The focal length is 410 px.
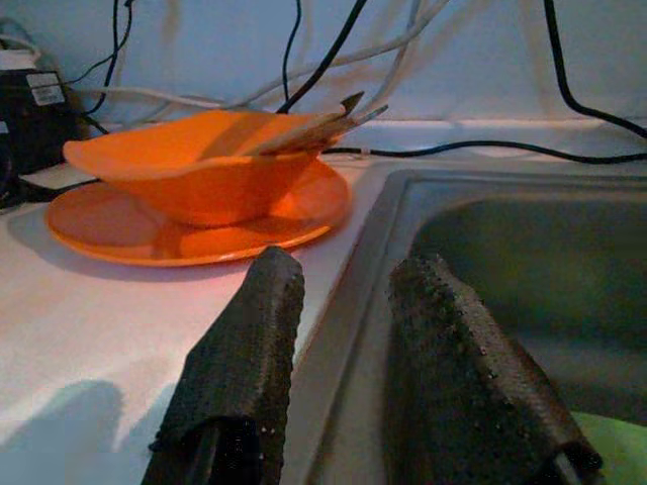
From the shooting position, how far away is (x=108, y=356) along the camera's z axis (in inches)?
6.87

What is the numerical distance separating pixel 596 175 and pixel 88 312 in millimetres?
393

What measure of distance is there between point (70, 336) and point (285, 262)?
15.1cm

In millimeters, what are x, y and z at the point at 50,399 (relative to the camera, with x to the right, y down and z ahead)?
(-105, 62, 153)

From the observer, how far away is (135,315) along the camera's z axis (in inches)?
7.92

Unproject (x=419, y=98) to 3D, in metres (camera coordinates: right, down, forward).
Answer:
(0.098, -0.143, 0.415)

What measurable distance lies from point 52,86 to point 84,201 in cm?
26.4

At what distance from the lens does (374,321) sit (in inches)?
7.54

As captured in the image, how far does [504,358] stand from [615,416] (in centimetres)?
34.9

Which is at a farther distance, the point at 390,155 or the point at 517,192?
the point at 390,155

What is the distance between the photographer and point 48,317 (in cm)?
20.4

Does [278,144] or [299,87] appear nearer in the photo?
[278,144]

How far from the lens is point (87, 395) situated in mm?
154

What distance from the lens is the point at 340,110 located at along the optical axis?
0.755 feet

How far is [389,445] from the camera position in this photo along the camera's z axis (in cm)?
13.7

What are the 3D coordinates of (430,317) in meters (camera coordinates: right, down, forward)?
(0.021, 0.016, 0.081)

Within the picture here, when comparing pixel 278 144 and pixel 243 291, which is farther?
pixel 278 144

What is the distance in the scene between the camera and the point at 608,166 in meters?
0.371

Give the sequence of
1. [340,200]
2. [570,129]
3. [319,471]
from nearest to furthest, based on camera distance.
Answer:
[319,471]
[340,200]
[570,129]

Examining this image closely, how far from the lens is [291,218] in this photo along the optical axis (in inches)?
11.61

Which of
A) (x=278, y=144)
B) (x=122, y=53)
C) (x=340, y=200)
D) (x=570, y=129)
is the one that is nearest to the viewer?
(x=278, y=144)

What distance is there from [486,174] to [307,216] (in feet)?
0.588

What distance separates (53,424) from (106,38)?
0.480 m
